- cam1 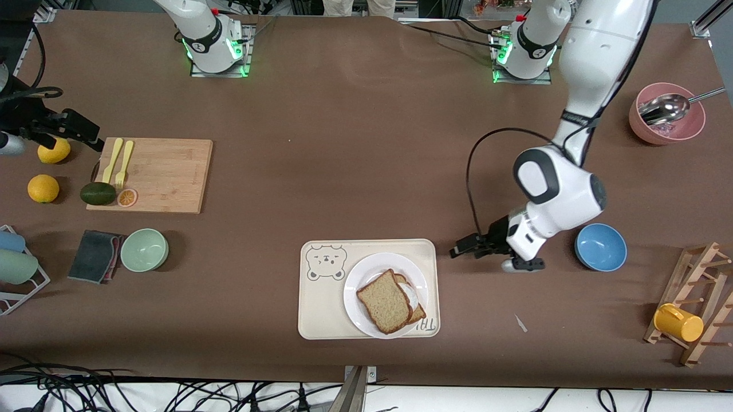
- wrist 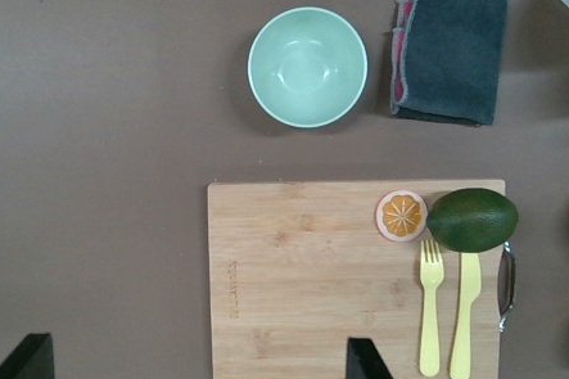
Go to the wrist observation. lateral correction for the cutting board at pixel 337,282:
Right
